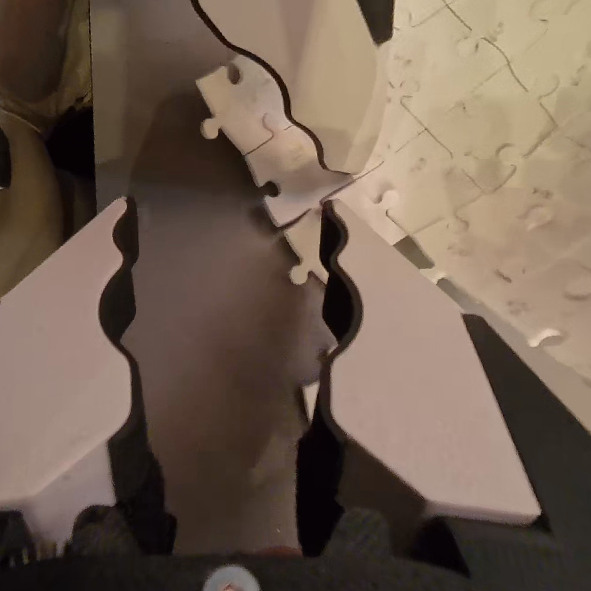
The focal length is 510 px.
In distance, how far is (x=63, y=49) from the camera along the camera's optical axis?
8.05 inches

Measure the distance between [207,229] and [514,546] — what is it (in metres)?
0.11

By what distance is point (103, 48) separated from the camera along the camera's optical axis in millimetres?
152

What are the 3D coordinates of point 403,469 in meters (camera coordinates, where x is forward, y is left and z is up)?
(0.070, -0.013, -0.022)

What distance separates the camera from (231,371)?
0.494 ft

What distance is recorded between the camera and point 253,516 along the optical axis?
148 millimetres

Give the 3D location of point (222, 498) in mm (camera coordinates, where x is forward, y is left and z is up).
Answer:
(147, 23, -56)

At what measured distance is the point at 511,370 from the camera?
0.09 metres

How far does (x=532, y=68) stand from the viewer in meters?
0.14

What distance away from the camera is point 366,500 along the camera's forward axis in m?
0.07

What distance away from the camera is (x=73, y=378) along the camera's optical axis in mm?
75

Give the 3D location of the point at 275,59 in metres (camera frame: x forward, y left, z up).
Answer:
(0.103, 0.005, 0.050)

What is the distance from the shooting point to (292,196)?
15.4 centimetres
